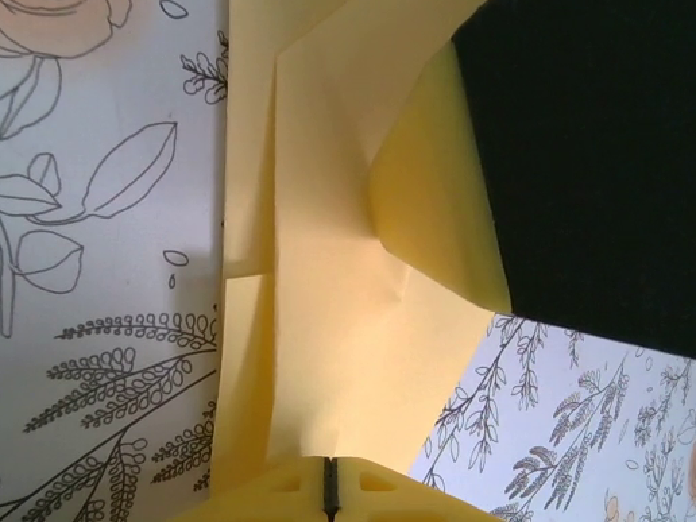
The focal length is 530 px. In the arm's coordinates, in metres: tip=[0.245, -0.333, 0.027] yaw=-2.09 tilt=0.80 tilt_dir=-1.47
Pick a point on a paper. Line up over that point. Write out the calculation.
Paper: at (374, 343)
Where the gripper would land: (294, 467)
Error right in the picture ≈ 0.019 m
Error up in the picture ≈ 0.023 m
Picture right, in the arm's axes = (cos(yaw), sin(yaw)) = (cos(-2.09), sin(-2.09)) = (-0.496, -0.868)
Picture up, in the arm's axes = (-sin(yaw), cos(yaw)) = (0.868, -0.496)
Move = error right × picture right + error up × picture up = 0.019 × (-0.496, -0.868) + 0.023 × (0.868, -0.496) = (0.011, -0.028) m
New position = tip + move = (0.245, -0.333) + (0.011, -0.028) = (0.256, -0.361) m
Length of the move = √(0.011² + (-0.028)²) = 0.030 m
Lined up already (within 0.02 m)? 0.030 ≥ 0.02, so no
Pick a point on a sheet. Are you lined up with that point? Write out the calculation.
Sheet: at (55, 95)
Where the gripper would land: (294, 467)
Error right in the picture ≈ -0.041 m
Error up in the picture ≈ 0.064 m
Picture right, in the arm's axes = (cos(yaw), sin(yaw)) = (cos(-2.09), sin(-2.09)) = (-0.496, -0.868)
Picture up, in the arm's axes = (-sin(yaw), cos(yaw)) = (0.868, -0.496)
Move = error right × picture right + error up × picture up = -0.041 × (-0.496, -0.868) + 0.064 × (0.868, -0.496) = (0.076, 0.004) m
New position = tip + move = (0.245, -0.333) + (0.076, 0.004) = (0.321, -0.329) m
Length of the move = √(0.076² + 0.004²) = 0.076 m
Lined up (within 0.02 m)? 0.076 ≥ 0.02, so no
